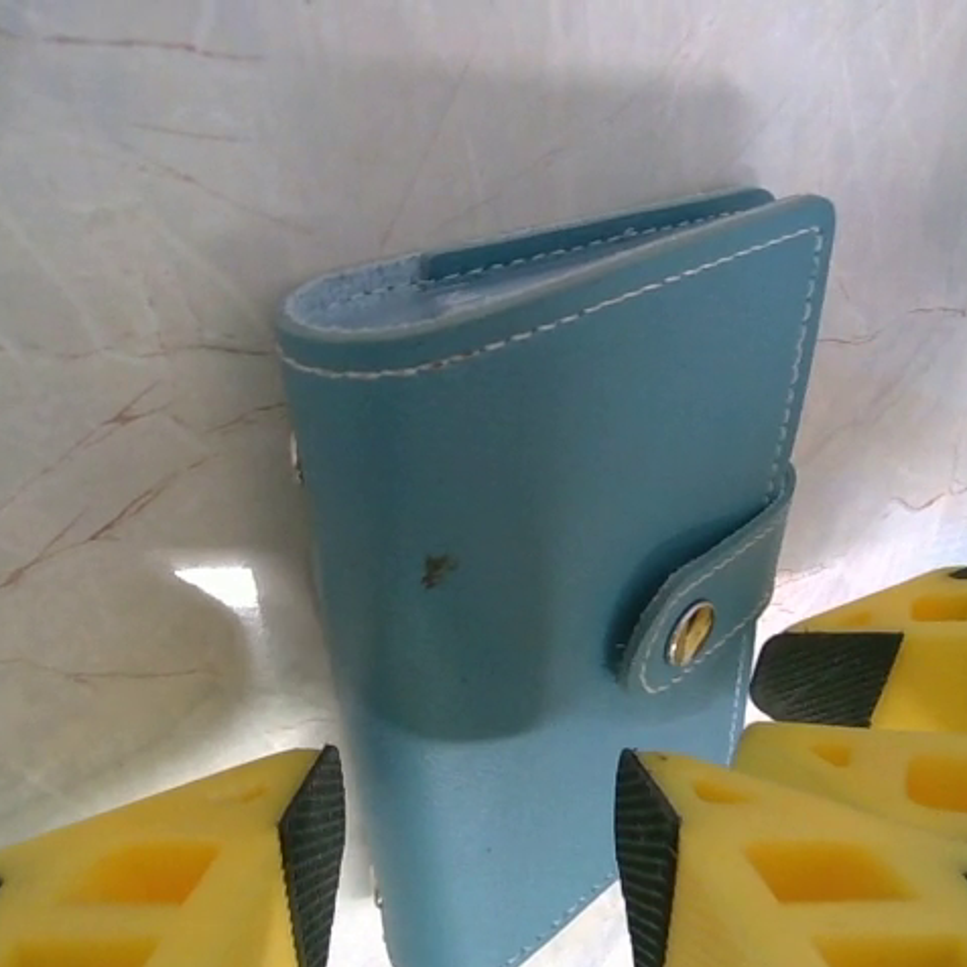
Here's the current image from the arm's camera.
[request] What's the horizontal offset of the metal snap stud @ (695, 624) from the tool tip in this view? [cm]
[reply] 2.9 right
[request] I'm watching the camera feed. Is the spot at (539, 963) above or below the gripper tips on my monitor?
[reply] Below
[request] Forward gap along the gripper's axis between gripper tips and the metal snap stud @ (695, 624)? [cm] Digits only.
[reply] 2.1
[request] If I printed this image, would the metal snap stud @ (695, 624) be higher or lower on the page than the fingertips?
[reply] Higher
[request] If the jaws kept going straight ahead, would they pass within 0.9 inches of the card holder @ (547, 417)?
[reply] Nope
